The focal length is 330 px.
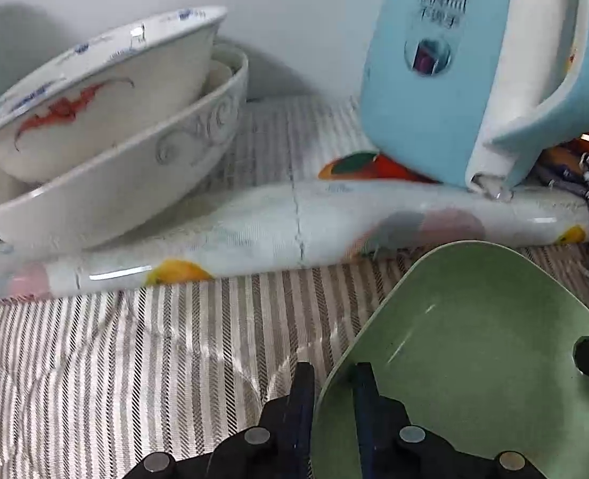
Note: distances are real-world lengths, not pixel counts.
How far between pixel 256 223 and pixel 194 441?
0.347 ft

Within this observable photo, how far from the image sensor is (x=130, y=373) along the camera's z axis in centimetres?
13.7

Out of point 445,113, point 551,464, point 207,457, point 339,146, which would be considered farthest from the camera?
point 339,146

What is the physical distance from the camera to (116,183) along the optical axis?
0.120 metres

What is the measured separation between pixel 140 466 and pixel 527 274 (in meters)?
0.166

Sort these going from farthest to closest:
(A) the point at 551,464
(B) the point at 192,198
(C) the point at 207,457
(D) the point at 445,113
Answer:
(B) the point at 192,198
(D) the point at 445,113
(A) the point at 551,464
(C) the point at 207,457

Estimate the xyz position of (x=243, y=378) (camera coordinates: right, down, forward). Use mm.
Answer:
(-24, 61, 137)

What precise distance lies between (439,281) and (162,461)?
127 mm

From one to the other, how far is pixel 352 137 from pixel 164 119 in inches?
5.68

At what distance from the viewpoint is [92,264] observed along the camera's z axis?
15.2cm

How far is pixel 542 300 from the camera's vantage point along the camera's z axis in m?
0.121

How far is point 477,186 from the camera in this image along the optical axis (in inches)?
6.92

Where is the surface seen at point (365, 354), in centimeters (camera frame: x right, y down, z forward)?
(2.7, 4.5, 12.0)

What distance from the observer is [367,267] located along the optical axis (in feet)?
0.557

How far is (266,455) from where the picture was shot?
67mm

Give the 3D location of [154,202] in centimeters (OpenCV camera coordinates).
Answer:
(-6.7, -1.9, 14.6)

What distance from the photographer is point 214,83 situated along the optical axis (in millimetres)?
171

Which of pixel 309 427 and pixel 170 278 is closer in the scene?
pixel 309 427

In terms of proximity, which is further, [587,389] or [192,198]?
[192,198]

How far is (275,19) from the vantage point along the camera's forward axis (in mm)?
235

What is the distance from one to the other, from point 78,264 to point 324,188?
145 millimetres

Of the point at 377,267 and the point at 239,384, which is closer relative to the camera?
the point at 239,384

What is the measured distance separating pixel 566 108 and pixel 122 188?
0.186 metres
